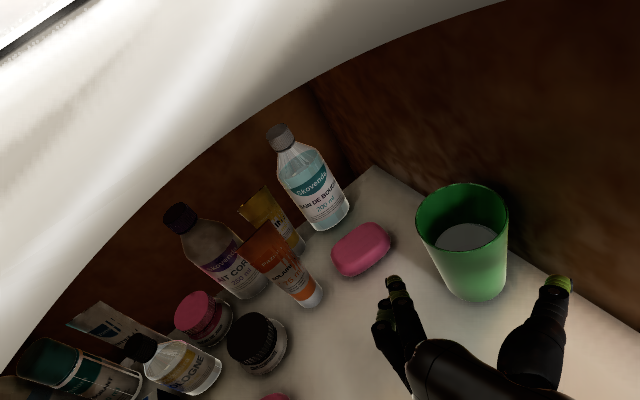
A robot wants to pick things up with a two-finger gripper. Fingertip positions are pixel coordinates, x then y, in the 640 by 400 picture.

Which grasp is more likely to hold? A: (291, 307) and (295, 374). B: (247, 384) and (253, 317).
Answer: B

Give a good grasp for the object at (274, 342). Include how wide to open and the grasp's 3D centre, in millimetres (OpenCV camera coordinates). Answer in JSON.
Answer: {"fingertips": [[263, 384], [264, 311]], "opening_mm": 87, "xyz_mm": [-67, 175, 420]}

